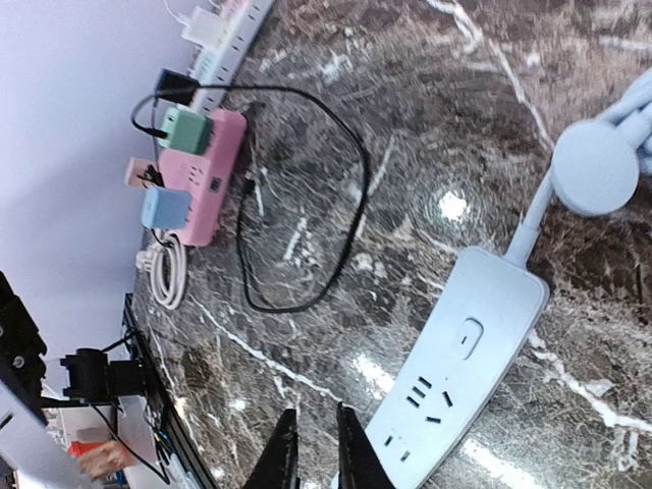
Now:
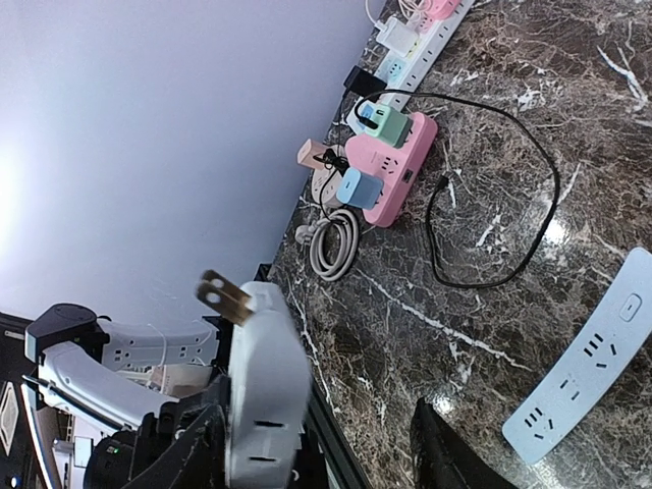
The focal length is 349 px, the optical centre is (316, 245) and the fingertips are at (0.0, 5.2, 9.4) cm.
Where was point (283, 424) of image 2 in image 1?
out of view
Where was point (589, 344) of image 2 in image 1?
[413, 391]
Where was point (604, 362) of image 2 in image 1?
[437, 415]
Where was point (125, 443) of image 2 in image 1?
out of view
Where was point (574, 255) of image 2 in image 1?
[394, 261]
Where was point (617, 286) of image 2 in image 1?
[444, 311]
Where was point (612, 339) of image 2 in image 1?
[444, 385]
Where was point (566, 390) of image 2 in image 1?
[393, 449]
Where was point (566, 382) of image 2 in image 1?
[391, 439]
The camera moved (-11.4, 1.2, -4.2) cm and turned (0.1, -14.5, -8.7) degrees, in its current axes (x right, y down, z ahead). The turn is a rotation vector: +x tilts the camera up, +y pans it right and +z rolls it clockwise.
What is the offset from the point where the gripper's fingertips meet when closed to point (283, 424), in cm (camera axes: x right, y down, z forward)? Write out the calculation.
Match in image 1: out of view, so can't triangulate
Depth: about 9.1 cm
Right of the camera: about -0.9 cm
Down from the camera: about 5.1 cm
Offset = (right, down, depth) - fingertips = (-0.9, 5.1, 9.1) - (0.0, 5.2, 9.4) = (-0.9, -0.1, -0.3) cm
Between the fingers? yes
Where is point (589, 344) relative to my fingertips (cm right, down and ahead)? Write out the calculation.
Match in image 1: (413, 391)
Lens distortion: too large to triangulate
Depth: about 18.2 cm
Right of the camera: about 18.7 cm
Down from the camera: about 6.8 cm
Offset = (right, down, depth) - fingertips = (18.7, 6.8, 18.2) - (0.0, 5.2, 9.4) = (18.7, 1.6, 8.8) cm
Between the fingers? no
